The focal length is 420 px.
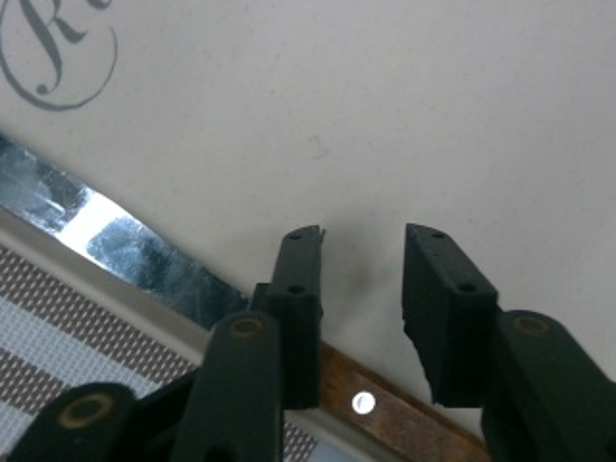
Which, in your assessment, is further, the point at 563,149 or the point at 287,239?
the point at 563,149

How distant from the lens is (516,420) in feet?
0.201

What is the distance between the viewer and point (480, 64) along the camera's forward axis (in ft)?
0.407

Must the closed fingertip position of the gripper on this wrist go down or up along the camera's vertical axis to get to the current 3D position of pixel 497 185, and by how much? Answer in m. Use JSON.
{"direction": "up", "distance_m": 0.021}

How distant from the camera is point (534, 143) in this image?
126 millimetres

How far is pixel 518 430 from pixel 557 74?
0.114m

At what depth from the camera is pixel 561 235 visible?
0.418ft

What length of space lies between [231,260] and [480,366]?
6.9 centimetres

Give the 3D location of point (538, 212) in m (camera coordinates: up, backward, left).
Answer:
(0.006, -0.126, -0.072)

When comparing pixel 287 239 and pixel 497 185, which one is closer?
pixel 287 239

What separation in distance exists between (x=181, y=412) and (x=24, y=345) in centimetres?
7.2

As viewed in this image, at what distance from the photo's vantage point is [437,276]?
76 mm

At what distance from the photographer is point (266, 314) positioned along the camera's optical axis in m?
0.073

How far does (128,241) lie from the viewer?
0.371ft

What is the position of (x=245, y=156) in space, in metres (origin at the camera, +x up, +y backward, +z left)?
(0.020, -0.116, 0.017)

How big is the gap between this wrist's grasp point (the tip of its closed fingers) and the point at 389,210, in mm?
18

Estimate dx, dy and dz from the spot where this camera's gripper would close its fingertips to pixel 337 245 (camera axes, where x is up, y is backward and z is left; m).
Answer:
(0.003, -0.007, 0.007)

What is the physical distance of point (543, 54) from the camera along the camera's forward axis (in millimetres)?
126

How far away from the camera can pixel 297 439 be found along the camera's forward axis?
0.328ft

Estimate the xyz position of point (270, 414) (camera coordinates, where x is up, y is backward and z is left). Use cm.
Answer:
(-2.3, -5.2, 0.5)

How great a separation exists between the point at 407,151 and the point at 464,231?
30 millimetres

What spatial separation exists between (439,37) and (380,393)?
106 millimetres

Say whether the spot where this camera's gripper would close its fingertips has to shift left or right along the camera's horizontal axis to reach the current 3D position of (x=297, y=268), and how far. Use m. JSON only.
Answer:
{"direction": "left", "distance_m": 0.017}
